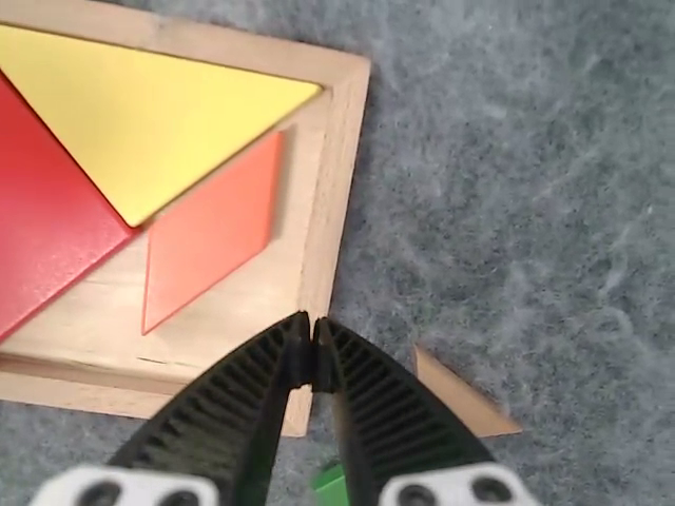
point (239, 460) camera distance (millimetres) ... 81
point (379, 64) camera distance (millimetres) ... 149
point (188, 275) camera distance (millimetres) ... 150
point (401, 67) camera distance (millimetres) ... 149
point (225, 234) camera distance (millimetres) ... 152
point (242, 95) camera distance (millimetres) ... 145
